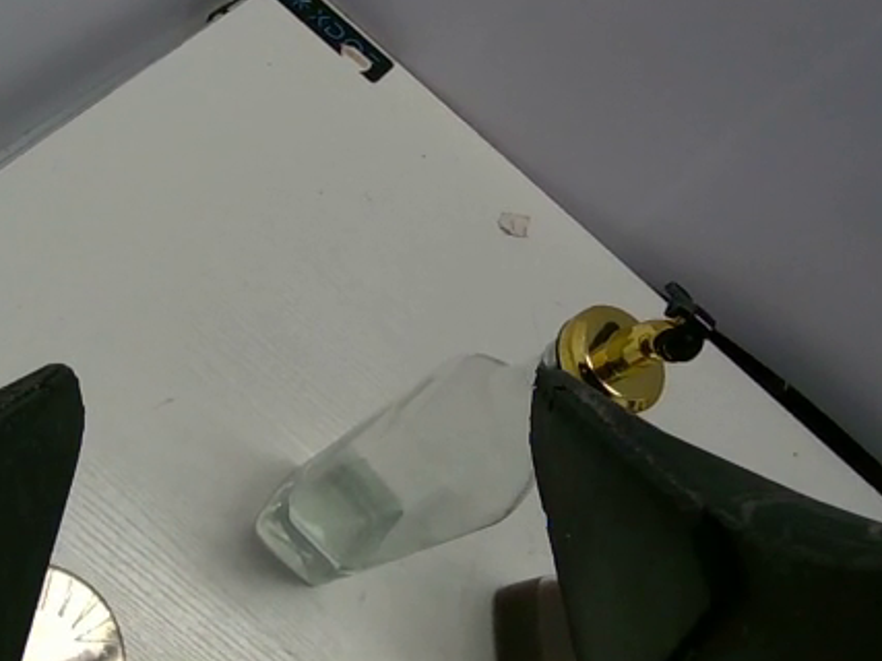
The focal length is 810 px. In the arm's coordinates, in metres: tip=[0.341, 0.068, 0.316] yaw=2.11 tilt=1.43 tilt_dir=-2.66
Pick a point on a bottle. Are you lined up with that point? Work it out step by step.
Bottle: pixel (432, 471)
Spot straight below the gripper: (58, 621)
Gap right in the image ≈ 0.106 m
Gap up in the image ≈ 0.038 m
Image right, in the arm's axes = (cos(yaw), sin(yaw)) = (cos(2.11), sin(2.11)) = (-0.513, 0.858)
Image up, in the arm's axes = (-sin(yaw), cos(yaw)) = (-0.858, -0.513)
Move = gap right × image right + gap up × image up = 0.106 × (-0.513, 0.858) + 0.038 × (-0.858, -0.513) = (-0.087, 0.071) m
Goal = tip + move = (0.341, 0.068) + (-0.087, 0.071) = (0.254, 0.139) m
Length of the move = √((-0.087)² + 0.071²) = 0.112 m
Lined up (within 0.02 m)? 0.112 ≥ 0.02, so no
